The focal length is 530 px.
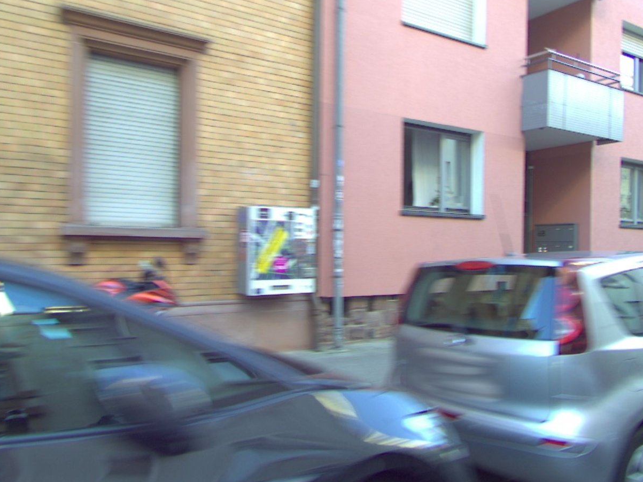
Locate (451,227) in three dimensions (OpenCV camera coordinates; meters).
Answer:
(2.01, -0.20, 8.68)

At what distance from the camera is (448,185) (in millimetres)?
9736

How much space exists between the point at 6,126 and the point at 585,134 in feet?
33.1

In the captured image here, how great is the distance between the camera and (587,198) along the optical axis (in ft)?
36.4

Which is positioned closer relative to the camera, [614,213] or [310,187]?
[310,187]

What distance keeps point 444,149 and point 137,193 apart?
5910 millimetres

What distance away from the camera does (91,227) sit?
5161 mm

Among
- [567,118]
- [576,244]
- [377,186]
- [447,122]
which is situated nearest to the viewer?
[377,186]

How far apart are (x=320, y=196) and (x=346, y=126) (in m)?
1.06

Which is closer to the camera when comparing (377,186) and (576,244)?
(377,186)

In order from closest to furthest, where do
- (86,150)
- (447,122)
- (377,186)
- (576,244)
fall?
(86,150) < (377,186) < (447,122) < (576,244)

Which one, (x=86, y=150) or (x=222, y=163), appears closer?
(x=86, y=150)

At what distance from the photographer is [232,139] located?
6334mm

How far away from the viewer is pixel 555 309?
9.83 feet

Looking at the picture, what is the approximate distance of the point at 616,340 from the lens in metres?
2.99

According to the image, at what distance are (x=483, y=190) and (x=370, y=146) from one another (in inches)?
102

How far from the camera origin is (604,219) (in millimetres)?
11436

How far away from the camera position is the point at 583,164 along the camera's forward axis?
36.6ft

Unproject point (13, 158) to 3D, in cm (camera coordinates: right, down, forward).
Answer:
(-302, -78, 483)

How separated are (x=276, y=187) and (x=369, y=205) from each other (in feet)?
5.10

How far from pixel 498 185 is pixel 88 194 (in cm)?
677

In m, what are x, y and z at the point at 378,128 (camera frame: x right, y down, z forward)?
(0.78, -1.54, 7.68)

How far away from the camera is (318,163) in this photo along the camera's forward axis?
23.4 ft
